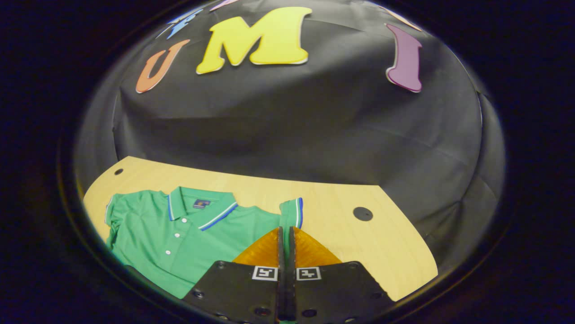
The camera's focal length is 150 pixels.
Query: How far back from the lens is the surface at (227, 81)? Roughly is fine.
Result: 29cm
Query: Next: depth of the surface at (271, 178) minus depth of the shirt at (179, 234). Roughly is fine.
Result: 28cm
